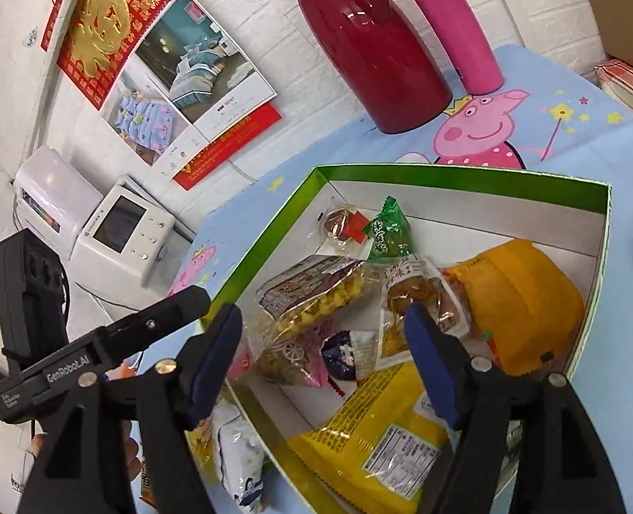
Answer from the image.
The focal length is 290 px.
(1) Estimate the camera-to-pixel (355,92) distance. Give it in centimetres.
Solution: 37.1
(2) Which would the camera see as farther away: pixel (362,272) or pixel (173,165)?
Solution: pixel (173,165)
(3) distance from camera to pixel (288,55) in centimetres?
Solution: 41.3
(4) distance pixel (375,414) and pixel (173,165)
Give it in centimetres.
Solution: 67.9
